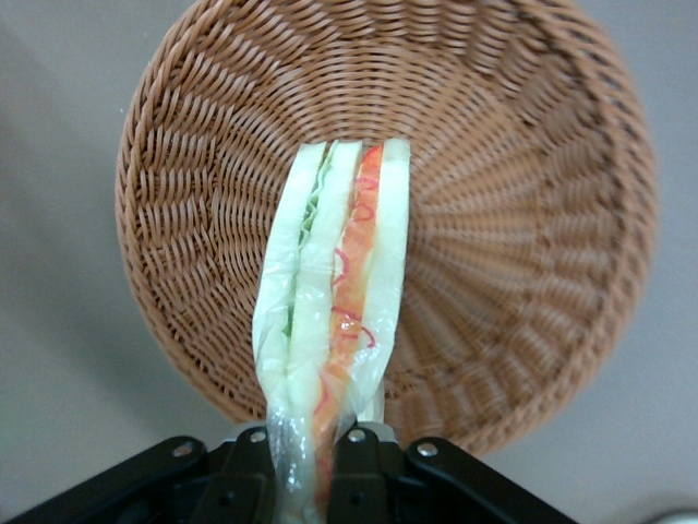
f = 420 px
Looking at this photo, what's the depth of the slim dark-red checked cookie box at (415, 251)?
No slim dark-red checked cookie box in view.
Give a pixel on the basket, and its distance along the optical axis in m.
(546, 217), 0.249 meters
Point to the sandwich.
(334, 328)
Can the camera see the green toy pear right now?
No.
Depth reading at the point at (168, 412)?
0.348 meters.
